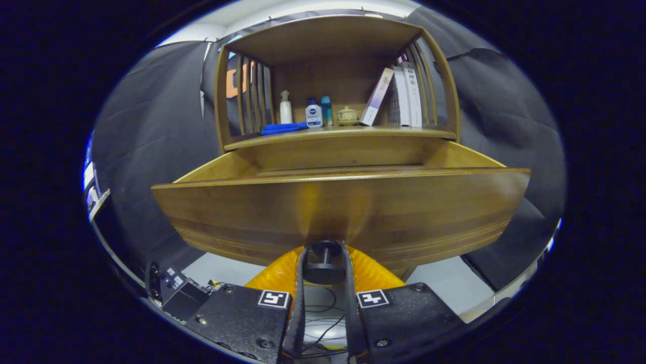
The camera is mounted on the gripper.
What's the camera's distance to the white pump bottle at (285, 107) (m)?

0.543 metres

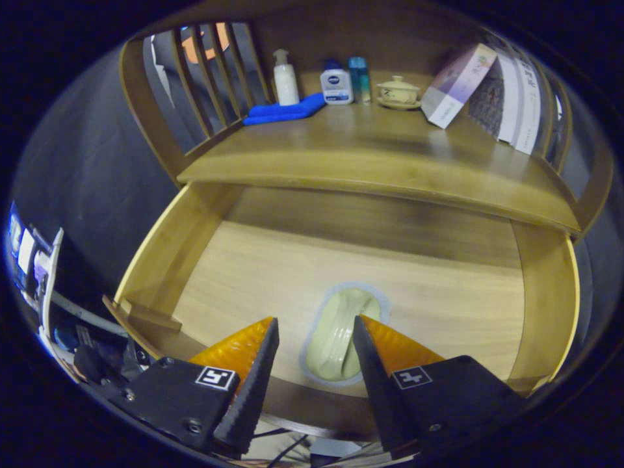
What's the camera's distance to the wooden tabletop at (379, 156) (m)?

0.190 metres

